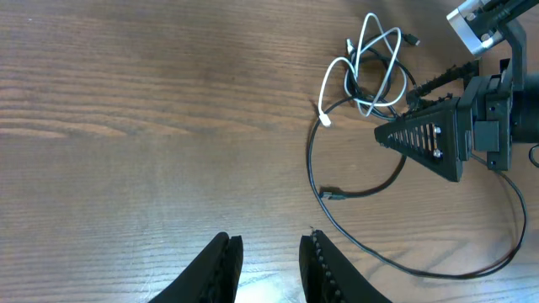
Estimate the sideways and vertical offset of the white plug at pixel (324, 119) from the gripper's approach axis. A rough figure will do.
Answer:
3 in to the right, 2 in down
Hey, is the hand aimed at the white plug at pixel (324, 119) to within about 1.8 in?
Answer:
no
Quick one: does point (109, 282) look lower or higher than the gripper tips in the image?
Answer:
lower
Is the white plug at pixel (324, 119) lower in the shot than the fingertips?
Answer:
no
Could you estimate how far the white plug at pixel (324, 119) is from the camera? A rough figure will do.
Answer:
15 in
